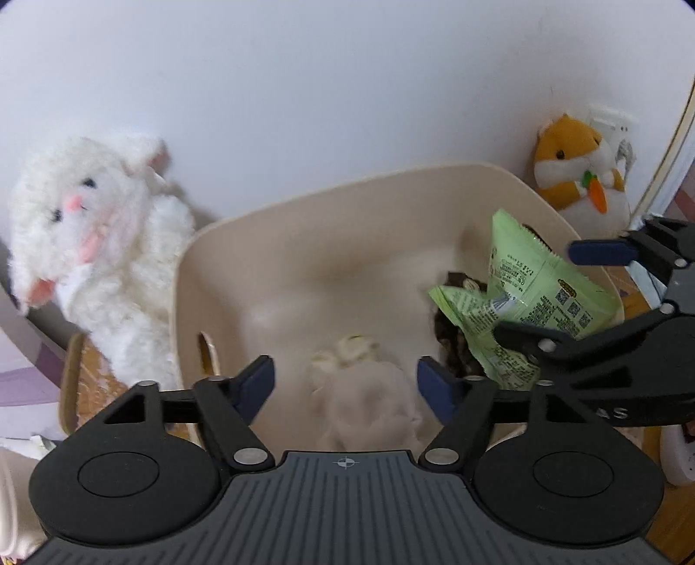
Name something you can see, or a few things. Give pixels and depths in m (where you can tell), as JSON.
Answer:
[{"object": "wall socket", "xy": [608, 122]}, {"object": "dark wrapped snack", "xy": [452, 343], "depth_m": 0.255}, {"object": "beige plastic bin", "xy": [304, 226], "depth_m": 0.238}, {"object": "white lamb plush", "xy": [91, 252], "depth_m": 0.160}, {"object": "beige plush toy", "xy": [369, 400]}, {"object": "orange hamster plush", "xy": [578, 174], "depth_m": 0.273}]

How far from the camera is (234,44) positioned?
0.173 m

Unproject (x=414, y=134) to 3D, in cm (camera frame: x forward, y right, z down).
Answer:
(28.3, 6.4, -15.1)

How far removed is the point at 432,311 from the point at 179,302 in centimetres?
21.7

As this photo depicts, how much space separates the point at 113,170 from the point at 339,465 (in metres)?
0.243

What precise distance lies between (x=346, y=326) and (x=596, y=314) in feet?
0.672

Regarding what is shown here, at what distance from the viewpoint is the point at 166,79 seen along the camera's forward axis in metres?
0.173

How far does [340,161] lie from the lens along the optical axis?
286mm

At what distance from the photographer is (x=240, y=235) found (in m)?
0.217

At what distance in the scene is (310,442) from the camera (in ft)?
0.761

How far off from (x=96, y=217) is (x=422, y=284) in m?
0.286

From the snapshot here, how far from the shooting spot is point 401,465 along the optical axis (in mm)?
60

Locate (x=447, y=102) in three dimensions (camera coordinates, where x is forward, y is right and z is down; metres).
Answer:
(0.261, 0.094, -0.179)

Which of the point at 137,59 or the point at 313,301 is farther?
the point at 313,301

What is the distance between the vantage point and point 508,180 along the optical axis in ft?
0.827

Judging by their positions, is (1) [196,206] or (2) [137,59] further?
(1) [196,206]

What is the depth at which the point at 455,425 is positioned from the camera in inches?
2.89

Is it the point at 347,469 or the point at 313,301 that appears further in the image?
the point at 313,301
